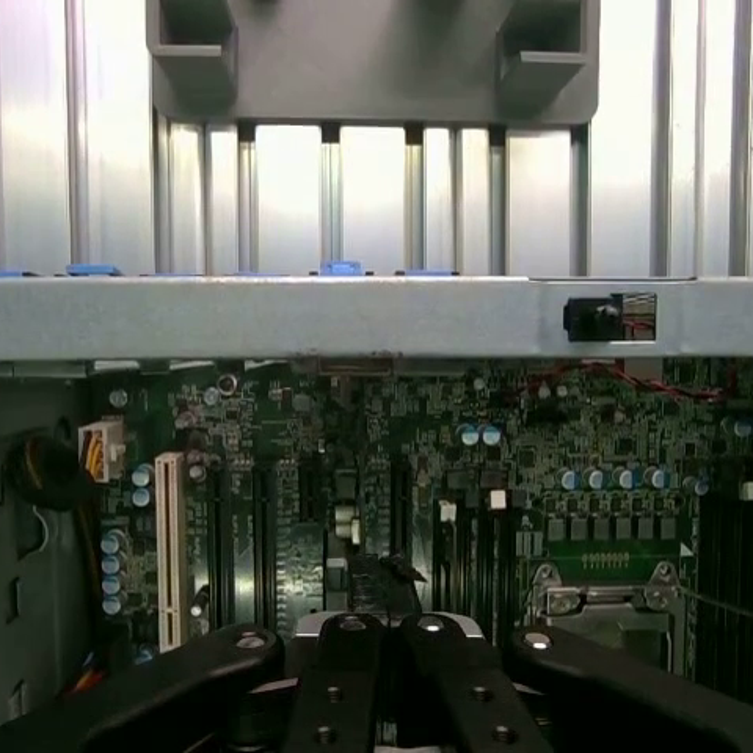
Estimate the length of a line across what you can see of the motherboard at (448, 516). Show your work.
Actual size ≈ 27.2 cm
Endpoints: (102, 516), (697, 516)
Size in the image = 697 − 102 = 595 px
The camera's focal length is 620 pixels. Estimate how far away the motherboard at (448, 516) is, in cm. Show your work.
Depth = focal length × actual size / size in the image = 620 × 27.2 / 595 = 28.3 cm
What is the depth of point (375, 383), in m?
0.278
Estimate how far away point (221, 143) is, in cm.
29.2
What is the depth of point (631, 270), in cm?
29.9
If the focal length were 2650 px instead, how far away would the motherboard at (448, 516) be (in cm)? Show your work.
Depth = focal length × actual size / size in the image = 2650 × 27.2 / 595 = 121.1 cm
